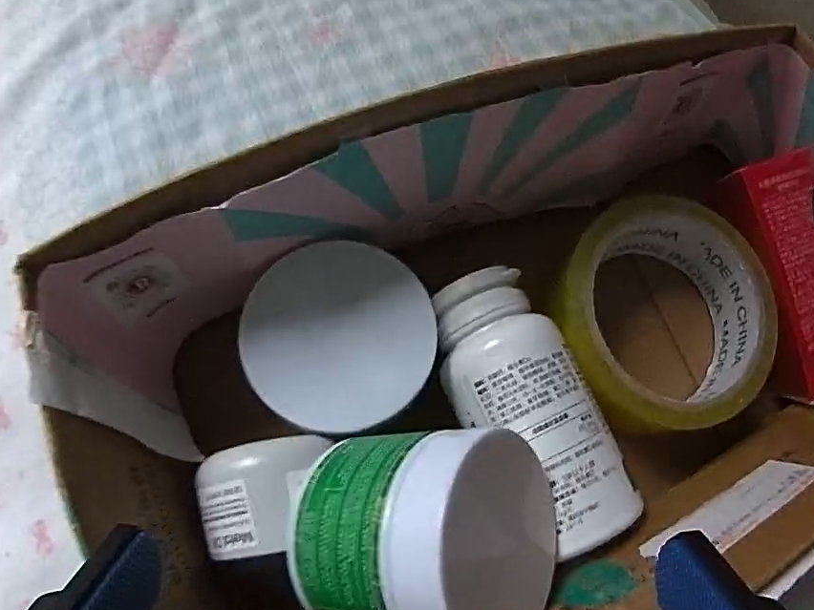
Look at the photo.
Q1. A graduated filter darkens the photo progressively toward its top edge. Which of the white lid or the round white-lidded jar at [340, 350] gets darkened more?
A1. the round white-lidded jar

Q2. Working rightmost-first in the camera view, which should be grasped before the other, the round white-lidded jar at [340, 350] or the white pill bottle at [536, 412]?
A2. the white pill bottle

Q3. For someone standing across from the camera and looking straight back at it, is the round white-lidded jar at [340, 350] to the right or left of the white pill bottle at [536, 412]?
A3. right

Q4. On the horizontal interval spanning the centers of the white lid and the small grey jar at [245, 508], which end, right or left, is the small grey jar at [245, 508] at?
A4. left

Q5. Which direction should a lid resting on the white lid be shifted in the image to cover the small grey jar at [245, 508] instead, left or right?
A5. left

